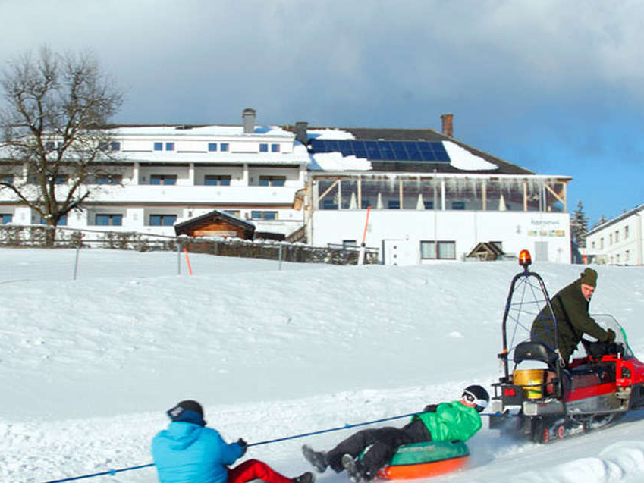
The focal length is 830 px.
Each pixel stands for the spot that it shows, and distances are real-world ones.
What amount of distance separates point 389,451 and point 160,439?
2456 millimetres

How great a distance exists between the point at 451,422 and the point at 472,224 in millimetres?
35761

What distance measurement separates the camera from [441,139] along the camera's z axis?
62709 millimetres

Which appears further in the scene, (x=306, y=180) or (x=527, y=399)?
(x=306, y=180)

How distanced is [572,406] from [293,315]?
11.0 meters

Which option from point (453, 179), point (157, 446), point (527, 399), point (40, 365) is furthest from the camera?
point (453, 179)

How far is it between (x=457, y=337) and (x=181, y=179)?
1569 inches

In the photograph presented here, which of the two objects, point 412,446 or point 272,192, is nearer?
point 412,446

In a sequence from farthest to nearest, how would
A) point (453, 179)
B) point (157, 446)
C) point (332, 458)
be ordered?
point (453, 179) → point (332, 458) → point (157, 446)

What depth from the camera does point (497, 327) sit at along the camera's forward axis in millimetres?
20518

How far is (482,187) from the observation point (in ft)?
150

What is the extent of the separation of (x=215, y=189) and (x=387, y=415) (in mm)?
42579

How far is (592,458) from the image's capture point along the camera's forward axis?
6.78m

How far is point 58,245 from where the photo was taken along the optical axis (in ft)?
115

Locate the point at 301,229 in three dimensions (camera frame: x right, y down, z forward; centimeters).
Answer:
(-117, -69, 4722)

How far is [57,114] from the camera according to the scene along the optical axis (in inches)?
1776

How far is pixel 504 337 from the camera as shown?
10.2 meters

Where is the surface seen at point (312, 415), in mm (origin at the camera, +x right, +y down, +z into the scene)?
(-149, 2622, 12399)

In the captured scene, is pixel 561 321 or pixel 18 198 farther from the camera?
pixel 18 198

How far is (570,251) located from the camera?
44.5 m

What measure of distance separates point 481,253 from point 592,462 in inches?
1272

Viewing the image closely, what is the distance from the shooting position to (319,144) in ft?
193

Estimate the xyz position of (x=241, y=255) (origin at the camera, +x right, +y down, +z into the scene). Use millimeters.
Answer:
(-3170, 568, 32524)
